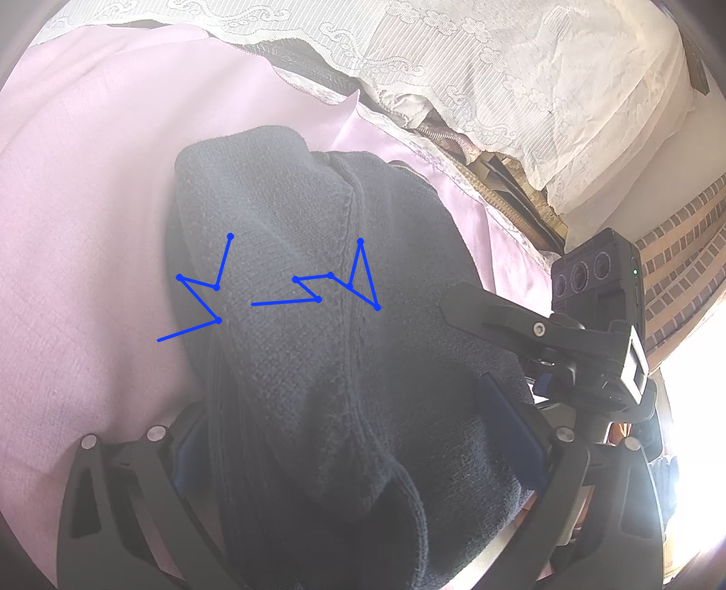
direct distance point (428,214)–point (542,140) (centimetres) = 49.0
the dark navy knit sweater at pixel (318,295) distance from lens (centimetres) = 8.4
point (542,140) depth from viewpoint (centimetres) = 39.8
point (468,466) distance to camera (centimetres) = 8.0
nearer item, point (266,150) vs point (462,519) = point (462,519)
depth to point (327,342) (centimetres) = 8.0
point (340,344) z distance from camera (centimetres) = 8.2
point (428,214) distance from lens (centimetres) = 14.2
